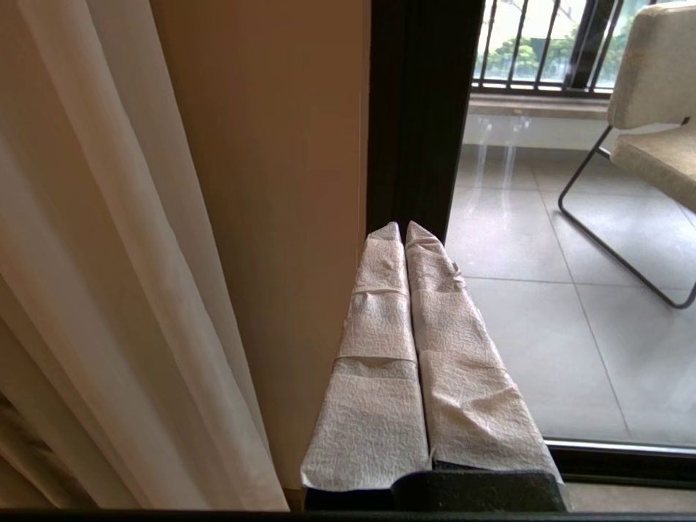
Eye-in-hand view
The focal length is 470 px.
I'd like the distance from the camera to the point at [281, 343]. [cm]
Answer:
64.7 centimeters
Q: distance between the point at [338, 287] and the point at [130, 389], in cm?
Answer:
24.5 centimeters
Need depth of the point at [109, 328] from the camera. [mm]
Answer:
418 millimeters
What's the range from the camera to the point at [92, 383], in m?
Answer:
0.421 meters
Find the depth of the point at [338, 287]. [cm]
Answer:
57.3 centimeters
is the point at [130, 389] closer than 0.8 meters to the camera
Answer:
yes
